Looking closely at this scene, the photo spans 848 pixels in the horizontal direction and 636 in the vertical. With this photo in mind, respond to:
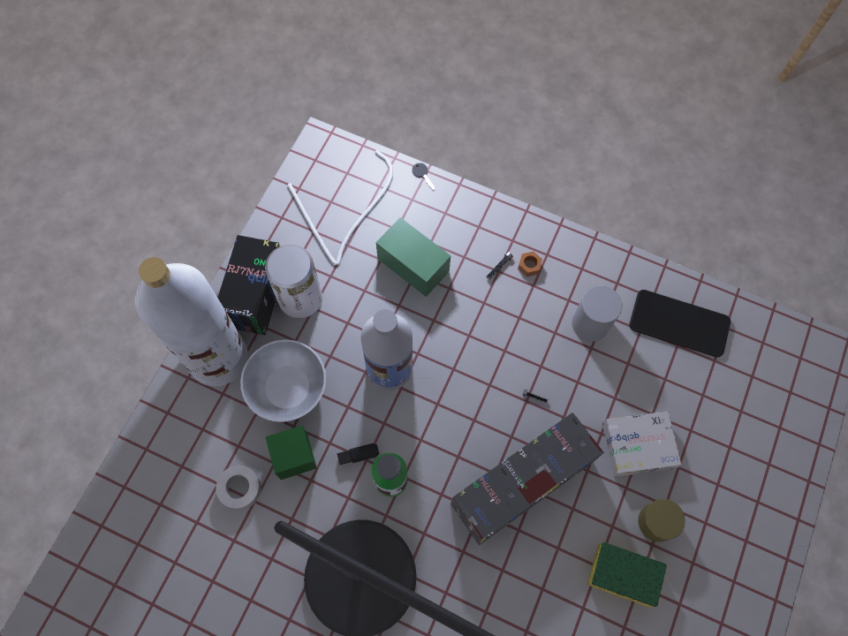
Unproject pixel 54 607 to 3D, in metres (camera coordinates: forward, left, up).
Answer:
(1.036, 0.483, -0.378)

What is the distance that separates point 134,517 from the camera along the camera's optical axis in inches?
42.46

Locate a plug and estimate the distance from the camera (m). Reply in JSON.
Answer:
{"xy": [359, 454], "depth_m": 1.094}

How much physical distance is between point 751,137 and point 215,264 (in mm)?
1581

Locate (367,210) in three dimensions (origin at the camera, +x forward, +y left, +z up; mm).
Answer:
(1242, 89, 168)

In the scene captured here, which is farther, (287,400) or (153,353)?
(153,353)

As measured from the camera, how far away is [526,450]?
1.048 meters

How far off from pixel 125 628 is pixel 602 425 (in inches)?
27.36

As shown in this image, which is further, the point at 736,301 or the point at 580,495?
the point at 736,301

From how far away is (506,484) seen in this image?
1.032 metres

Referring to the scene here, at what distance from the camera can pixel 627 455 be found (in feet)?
3.572

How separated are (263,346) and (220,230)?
3.795 ft

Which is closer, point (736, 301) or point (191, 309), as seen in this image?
point (191, 309)

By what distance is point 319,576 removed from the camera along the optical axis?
1037 millimetres

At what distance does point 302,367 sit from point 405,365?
0.564 ft

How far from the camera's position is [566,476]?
3.401ft

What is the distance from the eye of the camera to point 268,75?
7.807 ft

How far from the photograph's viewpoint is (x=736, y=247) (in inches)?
86.41
